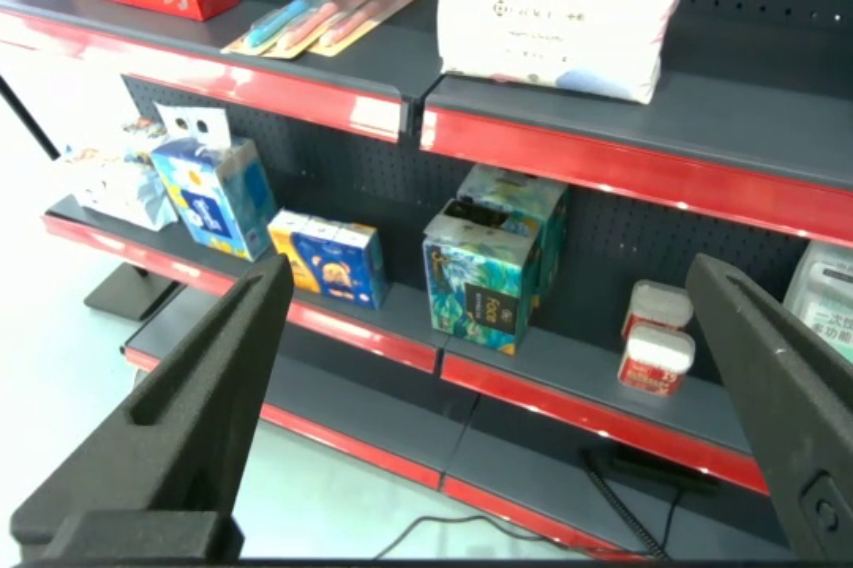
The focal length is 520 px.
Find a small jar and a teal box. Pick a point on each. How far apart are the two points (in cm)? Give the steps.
Small jar: at (656, 362), depth ≈ 65.8 cm
Teal box: at (480, 259), depth ≈ 61.8 cm
Gap in the image plane ≈ 25.6 cm
Depth gap = 65.8 - 61.8 = 4.0 cm
Distance = sqrt(gap in the image plane^2 + depth gap^2) = sqrt(25.6^2 + 4.0^2) = 25.9 cm
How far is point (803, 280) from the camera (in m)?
0.659
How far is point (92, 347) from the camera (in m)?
1.282
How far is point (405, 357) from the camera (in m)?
0.756
